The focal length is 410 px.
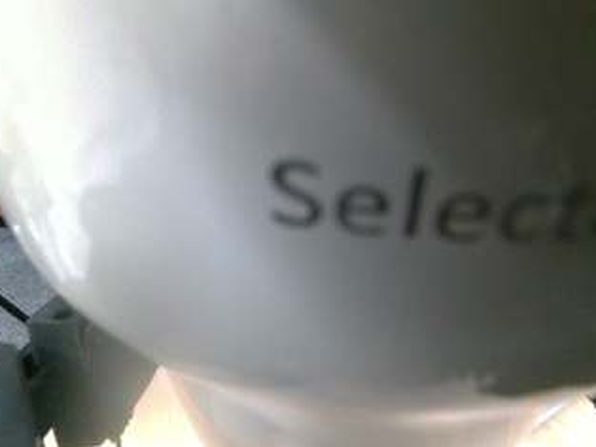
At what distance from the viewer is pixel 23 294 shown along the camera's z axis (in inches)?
51.92

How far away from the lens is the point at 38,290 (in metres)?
1.321

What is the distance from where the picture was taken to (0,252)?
1.488 metres

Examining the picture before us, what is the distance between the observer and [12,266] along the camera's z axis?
56.25 inches

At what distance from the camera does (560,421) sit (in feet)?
0.779

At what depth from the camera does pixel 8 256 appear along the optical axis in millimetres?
1466

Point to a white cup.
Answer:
(309,188)
